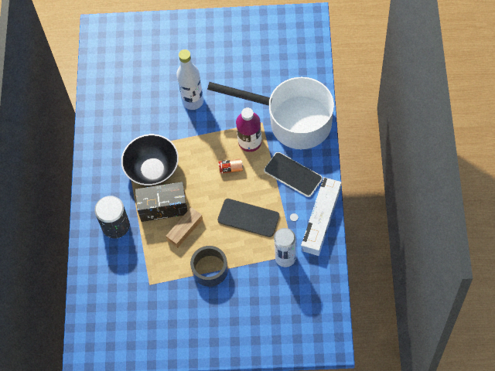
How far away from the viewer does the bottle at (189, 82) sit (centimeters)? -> Approximately 280 centimetres.
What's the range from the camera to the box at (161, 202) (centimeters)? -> Looks like 272 centimetres.
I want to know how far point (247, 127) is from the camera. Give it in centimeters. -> Estimated at 275 centimetres.
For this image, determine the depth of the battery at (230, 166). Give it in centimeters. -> Somewhere near 281 centimetres.
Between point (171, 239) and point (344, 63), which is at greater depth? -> Point (344, 63) is further away.
